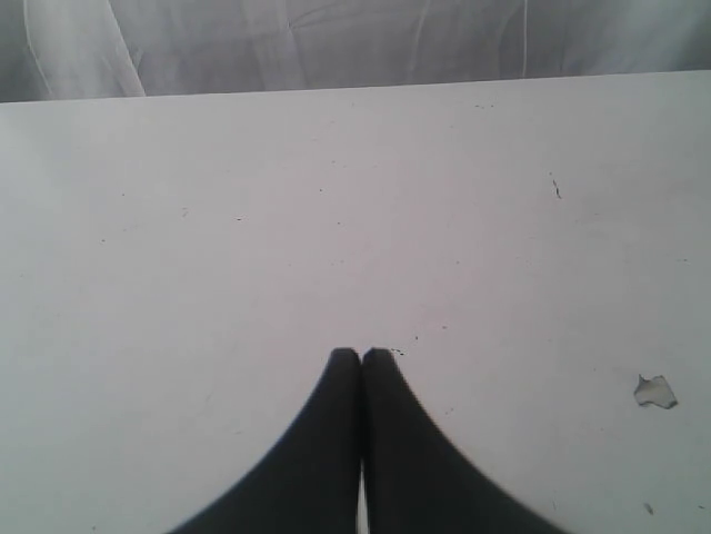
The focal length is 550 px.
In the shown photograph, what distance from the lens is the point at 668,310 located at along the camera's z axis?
347 millimetres

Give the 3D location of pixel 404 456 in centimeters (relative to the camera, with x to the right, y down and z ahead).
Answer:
(0.7, 3.0, 7.6)

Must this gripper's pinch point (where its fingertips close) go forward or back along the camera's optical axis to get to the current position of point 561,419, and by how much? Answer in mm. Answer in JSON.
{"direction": "forward", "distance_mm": 170}

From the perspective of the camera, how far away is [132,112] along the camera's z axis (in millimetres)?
686

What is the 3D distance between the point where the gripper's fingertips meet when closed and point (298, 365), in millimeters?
220

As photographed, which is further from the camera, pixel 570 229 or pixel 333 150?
pixel 333 150

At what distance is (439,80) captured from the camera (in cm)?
71.8

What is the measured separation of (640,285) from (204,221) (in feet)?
1.113

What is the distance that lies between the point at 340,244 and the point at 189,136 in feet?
0.929

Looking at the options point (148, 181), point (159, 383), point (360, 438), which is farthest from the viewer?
point (148, 181)

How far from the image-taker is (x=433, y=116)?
61.1cm

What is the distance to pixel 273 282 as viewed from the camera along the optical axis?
0.399m

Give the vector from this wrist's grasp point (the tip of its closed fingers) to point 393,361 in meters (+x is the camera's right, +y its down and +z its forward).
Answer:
(0.022, 0.039, 0.207)

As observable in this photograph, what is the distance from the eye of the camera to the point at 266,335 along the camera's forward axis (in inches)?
13.99

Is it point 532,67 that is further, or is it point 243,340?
point 532,67

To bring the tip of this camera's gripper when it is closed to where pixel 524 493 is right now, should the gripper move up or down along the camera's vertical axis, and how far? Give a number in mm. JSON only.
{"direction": "down", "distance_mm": 86}

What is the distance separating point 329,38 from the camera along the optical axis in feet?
2.277

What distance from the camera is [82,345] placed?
0.363m

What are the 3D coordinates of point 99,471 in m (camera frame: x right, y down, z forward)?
(-0.132, 0.118, 0.286)

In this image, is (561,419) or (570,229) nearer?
(561,419)

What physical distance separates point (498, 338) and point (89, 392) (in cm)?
24.9

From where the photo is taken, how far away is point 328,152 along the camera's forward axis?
55.7 centimetres

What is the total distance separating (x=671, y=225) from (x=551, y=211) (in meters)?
0.086

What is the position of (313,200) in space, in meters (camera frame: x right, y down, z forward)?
(-0.035, -0.037, 0.484)

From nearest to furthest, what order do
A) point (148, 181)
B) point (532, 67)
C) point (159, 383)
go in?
point (159, 383) → point (148, 181) → point (532, 67)

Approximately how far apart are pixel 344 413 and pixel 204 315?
1.003ft

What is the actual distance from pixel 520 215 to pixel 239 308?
234mm
